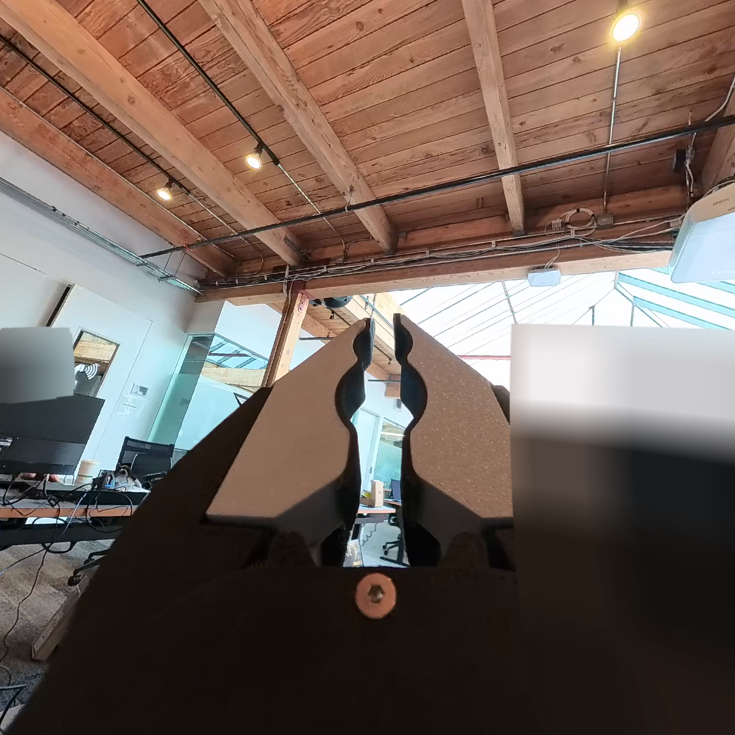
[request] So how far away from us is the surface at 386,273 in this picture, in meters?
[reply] 3.53 meters
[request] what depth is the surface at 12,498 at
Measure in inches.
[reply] 56 inches
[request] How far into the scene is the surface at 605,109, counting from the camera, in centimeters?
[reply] 202 centimeters
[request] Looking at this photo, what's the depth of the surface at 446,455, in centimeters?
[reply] 8 centimeters
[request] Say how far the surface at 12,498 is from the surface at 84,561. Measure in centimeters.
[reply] 215 centimeters
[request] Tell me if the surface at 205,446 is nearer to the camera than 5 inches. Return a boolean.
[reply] true
